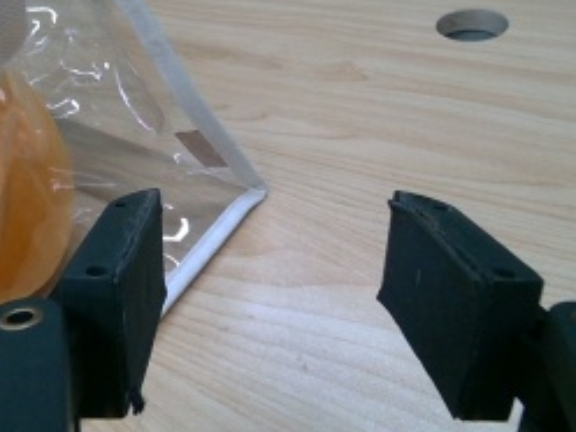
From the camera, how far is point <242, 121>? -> 0.344 meters.
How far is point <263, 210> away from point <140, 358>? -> 0.205 meters.
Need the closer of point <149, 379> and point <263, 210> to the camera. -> Point <149, 379>.
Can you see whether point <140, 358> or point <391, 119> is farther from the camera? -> Point <391, 119>.
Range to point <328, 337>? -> 0.227 meters.
